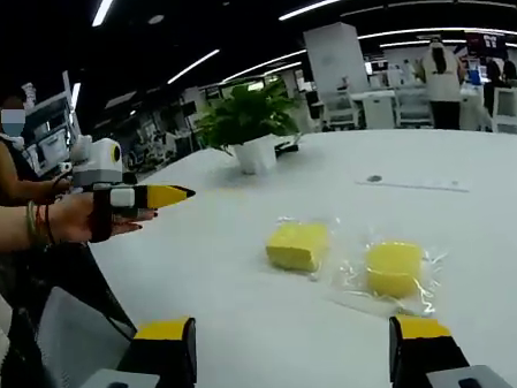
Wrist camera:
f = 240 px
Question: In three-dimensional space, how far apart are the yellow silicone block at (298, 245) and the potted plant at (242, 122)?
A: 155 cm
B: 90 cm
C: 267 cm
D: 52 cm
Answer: D

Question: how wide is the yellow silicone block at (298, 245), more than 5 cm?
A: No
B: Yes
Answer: B

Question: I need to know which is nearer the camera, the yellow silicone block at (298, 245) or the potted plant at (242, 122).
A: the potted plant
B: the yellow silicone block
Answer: B

